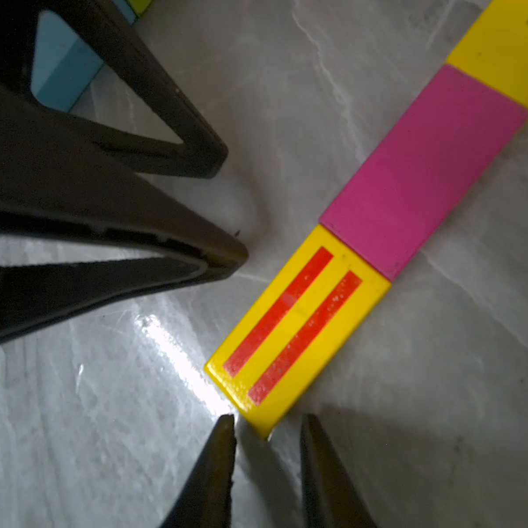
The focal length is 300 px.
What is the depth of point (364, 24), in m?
0.12
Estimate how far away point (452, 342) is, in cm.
9.4
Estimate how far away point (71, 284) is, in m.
0.07
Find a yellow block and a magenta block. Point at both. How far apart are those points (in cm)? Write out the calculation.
Yellow block: at (328, 288), depth ≈ 9.0 cm
Magenta block: at (460, 122), depth ≈ 8.8 cm
Difference in the image plane ≈ 6.1 cm
Depth difference = 9.0 − 8.8 = 0.2 cm
Total distance = √(difference in the image plane² + depth difference²) = √(6.1² + 0.2²) = 6.1 cm
